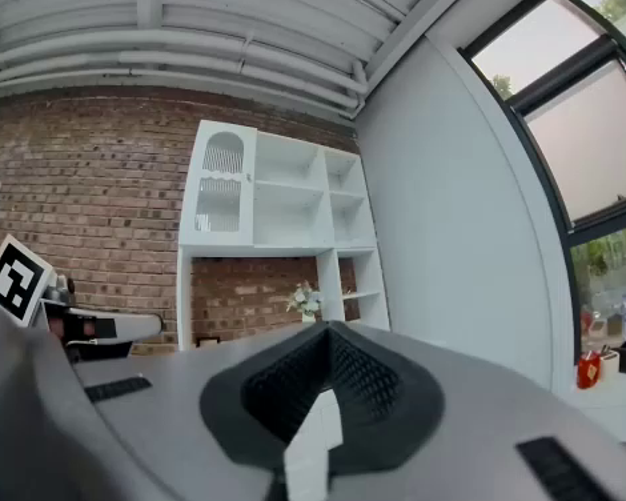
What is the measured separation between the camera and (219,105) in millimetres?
1183

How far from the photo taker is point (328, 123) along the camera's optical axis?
158.4cm

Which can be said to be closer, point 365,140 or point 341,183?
point 341,183

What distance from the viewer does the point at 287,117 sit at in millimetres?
1411

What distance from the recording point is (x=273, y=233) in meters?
1.134

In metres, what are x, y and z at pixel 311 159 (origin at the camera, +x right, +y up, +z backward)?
(-0.018, 0.585, -1.210)

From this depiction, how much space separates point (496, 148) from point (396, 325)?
122.3cm

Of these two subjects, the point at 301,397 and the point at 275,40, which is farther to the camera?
the point at 275,40

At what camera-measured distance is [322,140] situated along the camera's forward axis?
4.976 ft

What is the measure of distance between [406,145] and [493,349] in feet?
4.314

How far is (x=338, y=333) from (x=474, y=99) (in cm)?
134.6

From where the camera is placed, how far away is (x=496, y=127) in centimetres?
64.6

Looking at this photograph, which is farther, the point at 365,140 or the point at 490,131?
the point at 365,140

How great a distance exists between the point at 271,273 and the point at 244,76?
1.379 metres

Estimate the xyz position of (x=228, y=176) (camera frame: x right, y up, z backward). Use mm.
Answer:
(-385, 323, -834)

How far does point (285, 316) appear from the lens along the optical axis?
1140 mm

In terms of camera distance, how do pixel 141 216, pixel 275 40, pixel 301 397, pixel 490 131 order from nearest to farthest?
1. pixel 301 397
2. pixel 490 131
3. pixel 141 216
4. pixel 275 40

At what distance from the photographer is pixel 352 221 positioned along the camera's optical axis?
1282 mm

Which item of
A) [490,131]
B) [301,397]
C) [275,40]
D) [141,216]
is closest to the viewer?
[301,397]

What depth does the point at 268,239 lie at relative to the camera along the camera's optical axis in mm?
1117

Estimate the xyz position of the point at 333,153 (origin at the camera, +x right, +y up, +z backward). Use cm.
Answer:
(12.5, 60.3, -116.0)

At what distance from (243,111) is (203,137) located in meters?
0.671

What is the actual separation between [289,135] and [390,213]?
97.3 centimetres
